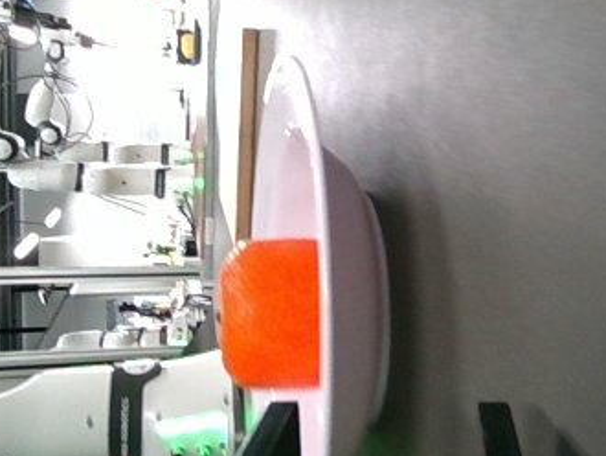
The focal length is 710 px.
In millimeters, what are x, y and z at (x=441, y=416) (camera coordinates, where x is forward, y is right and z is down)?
(216, 42, 58)

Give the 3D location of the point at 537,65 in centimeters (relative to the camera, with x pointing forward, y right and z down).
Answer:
(15.8, 5.4, -3.8)

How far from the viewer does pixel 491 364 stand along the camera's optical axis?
0.598ft

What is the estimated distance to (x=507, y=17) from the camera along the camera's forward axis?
17.3 centimetres

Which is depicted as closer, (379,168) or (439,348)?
(439,348)

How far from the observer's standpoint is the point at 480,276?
18.9 centimetres

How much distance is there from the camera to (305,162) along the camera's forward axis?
336 millimetres

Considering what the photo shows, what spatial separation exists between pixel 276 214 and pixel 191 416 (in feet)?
1.836

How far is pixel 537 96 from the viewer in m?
0.158

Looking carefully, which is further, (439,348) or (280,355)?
(280,355)

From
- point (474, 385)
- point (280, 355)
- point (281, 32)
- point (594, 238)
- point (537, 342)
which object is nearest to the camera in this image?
point (594, 238)

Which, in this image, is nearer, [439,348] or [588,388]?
[588,388]

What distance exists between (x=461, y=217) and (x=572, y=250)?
59mm

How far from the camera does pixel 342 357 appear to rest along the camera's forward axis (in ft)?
0.753

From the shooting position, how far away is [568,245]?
5.70 inches

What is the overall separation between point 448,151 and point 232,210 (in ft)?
2.134

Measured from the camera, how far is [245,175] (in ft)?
2.586

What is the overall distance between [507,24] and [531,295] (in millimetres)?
68

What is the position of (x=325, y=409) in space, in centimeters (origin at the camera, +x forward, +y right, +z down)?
(21.3, 0.7, 5.3)

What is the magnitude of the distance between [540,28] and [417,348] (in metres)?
0.120

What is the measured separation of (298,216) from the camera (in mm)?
364

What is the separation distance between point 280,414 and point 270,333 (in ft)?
0.390

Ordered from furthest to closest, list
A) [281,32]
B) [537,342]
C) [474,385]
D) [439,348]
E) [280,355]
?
[281,32] → [280,355] → [439,348] → [474,385] → [537,342]
